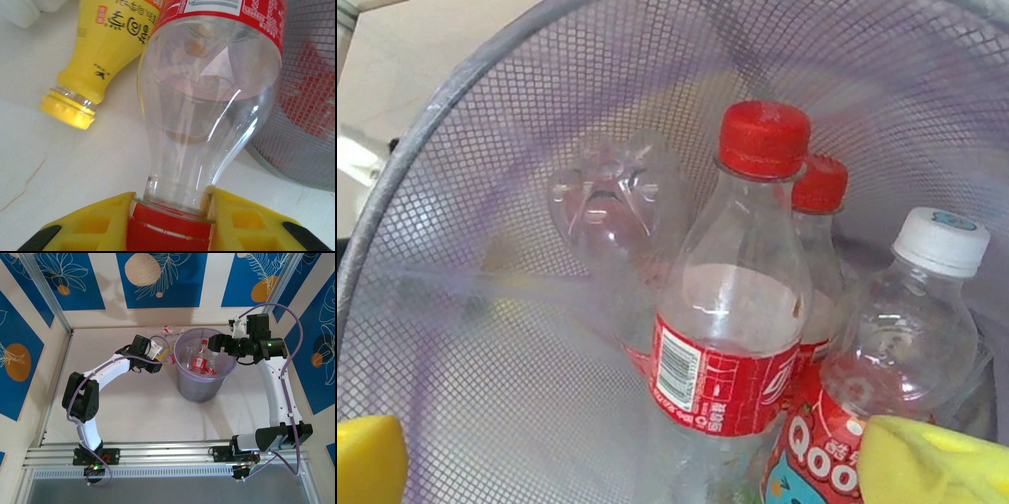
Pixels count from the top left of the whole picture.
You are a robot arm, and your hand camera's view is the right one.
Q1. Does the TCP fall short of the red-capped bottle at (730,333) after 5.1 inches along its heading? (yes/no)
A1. No

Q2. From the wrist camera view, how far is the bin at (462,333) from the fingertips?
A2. 7.0 inches

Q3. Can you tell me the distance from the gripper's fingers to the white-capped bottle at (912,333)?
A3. 6.5 inches

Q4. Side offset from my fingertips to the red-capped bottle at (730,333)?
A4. Right 1.5 inches

